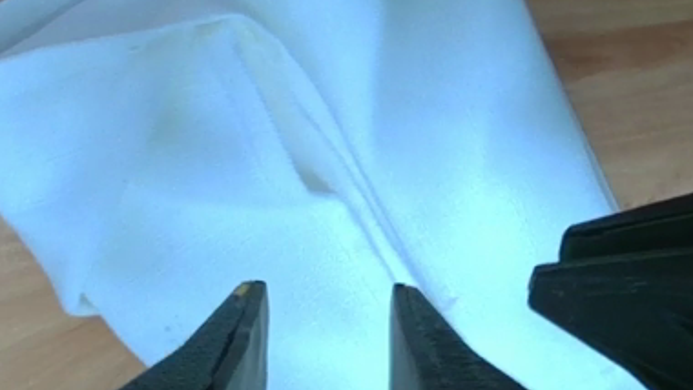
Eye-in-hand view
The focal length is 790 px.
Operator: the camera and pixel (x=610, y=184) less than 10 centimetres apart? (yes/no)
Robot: no
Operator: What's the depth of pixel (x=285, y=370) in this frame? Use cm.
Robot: Close to 27 centimetres.
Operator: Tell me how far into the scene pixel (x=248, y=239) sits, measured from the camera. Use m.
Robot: That's 0.24 metres.
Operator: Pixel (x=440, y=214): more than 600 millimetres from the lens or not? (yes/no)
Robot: no
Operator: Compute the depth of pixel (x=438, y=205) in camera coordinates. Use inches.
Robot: Somewhere near 10 inches.
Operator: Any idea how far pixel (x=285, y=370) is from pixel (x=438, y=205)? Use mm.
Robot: About 76 millimetres, straight-line.
